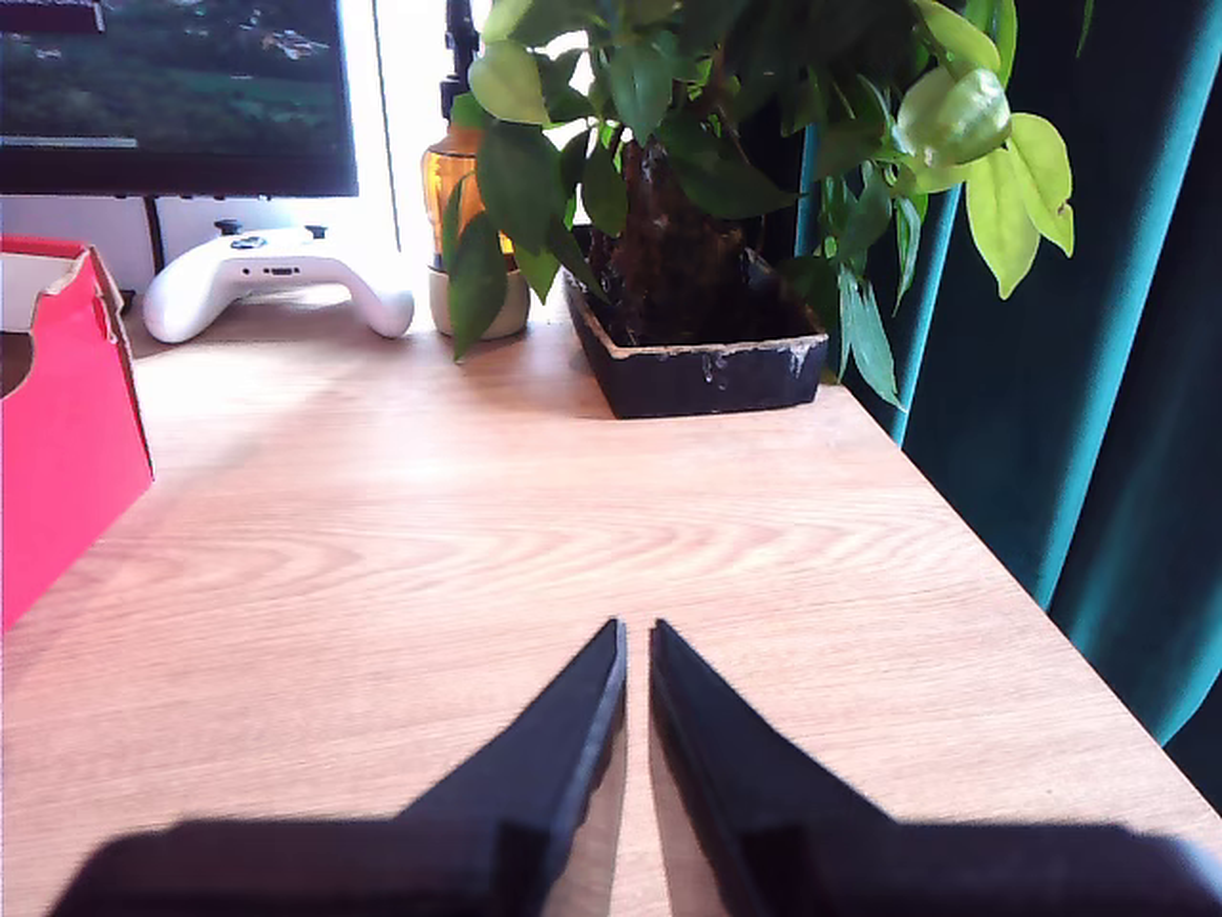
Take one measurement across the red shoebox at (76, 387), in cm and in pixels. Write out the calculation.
Real size ≈ 12.4 cm
Opposite edges: (76, 243), (76, 560)
Size in the image = 560 - 243 = 317 px
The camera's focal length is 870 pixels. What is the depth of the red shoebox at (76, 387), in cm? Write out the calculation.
Depth = focal length · real size / size in the image = 870 · 12.4 / 317 = 34.0 cm
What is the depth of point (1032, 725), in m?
0.287
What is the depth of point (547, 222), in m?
0.425
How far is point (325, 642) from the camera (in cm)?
31.1
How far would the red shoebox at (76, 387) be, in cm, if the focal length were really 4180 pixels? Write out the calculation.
Depth = focal length · real size / size in the image = 4180 · 12.4 / 317 = 163.5 cm
